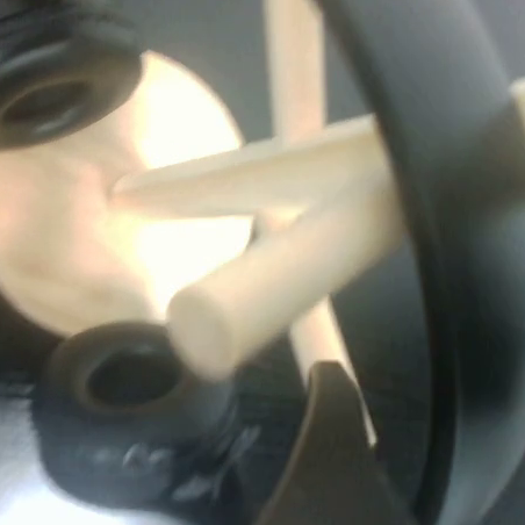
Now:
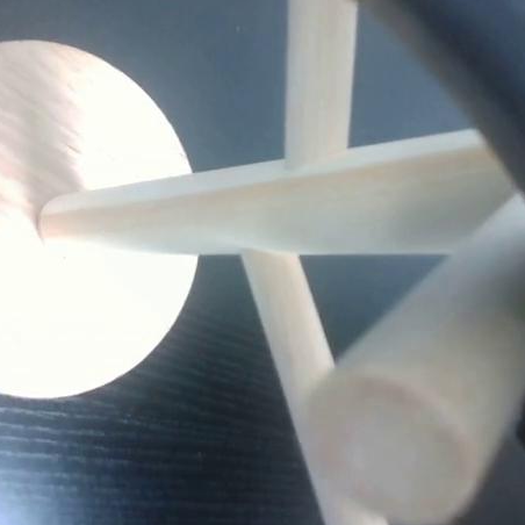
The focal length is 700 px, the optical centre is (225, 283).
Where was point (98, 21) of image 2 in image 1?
[157, 27]
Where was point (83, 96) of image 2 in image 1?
[144, 92]
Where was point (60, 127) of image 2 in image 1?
[126, 119]
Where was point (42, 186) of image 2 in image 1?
[111, 169]
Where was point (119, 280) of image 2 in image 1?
[180, 247]
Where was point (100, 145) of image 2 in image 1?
[160, 133]
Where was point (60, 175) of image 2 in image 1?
[127, 159]
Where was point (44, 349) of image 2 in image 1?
[118, 304]
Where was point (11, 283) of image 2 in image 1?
[88, 250]
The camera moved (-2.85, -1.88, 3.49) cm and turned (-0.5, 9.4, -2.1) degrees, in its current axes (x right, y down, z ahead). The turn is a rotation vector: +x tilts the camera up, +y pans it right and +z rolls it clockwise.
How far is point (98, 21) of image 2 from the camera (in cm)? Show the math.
In image 1: (157, 27)
Lens distortion: small
Corrected for the turn = (157, 27) rotated by (0.5, -9.4, 2.1) degrees = (48, 8)
Shift in x = 48 - 98 = -50 px
Pixels from centre = 48 - 225 = -177 px
Depth = (focal length * move right - pixels from centre * move ahead) / shift = (700 * (-2.85) - (-177) * 3.49) / (-50) = (-1995 - (-617.73)) / (-50) = -1377.27 / (-50) = 27.5 cm
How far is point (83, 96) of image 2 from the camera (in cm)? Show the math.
In image 1: (144, 92)
Lens distortion: small
Corrected for the turn = (144, 92) rotated by (0.5, -9.4, 2.1) degrees = (31, 74)
Shift in x = 31 - 83 = -52 px
Pixels from centre = 31 - 225 = -194 px
Depth = (focal length * move right - pixels from centre * move ahead) / shift = (700 * (-2.85) - (-194) * 3.49) / (-52) = (-1995 - (-677.06)) / (-52) = -1317.94 / (-52) = 25.3 cm
